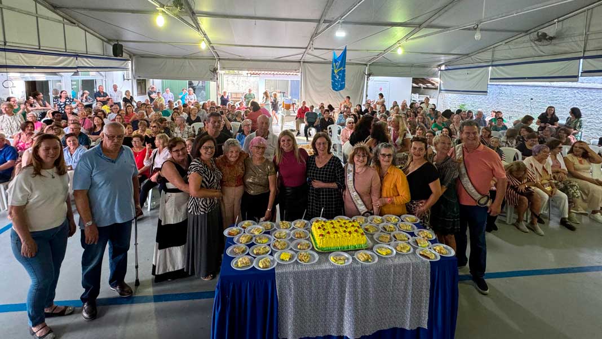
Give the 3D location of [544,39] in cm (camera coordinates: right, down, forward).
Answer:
(618, -329, 861)

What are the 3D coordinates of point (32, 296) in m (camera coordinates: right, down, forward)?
(-1.89, 0.89, 2.39)

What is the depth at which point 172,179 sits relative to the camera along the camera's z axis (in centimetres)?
290

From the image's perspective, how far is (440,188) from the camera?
118 inches

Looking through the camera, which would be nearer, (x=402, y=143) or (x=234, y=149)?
(x=234, y=149)

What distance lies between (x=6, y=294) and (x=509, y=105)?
1540cm

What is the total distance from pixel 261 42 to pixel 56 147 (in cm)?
862

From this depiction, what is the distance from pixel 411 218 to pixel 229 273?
5.39ft

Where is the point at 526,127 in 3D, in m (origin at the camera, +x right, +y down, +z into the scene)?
(4.11, -0.76, 6.19)

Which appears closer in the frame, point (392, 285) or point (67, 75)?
point (392, 285)

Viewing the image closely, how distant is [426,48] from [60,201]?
10904 mm

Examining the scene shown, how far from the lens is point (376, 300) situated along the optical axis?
7.25 ft

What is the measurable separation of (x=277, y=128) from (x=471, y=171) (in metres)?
11.5

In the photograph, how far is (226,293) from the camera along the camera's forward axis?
2066 mm

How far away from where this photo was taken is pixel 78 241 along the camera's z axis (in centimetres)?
404

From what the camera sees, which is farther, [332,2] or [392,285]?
[332,2]

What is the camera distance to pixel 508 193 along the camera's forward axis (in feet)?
15.8

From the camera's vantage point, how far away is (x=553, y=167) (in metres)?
5.18

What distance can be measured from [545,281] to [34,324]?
178 inches

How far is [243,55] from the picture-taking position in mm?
12016

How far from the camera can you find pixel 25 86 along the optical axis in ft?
29.5

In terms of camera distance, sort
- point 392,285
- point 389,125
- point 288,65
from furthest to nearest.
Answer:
1. point 288,65
2. point 389,125
3. point 392,285

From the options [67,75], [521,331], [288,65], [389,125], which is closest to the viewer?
[521,331]
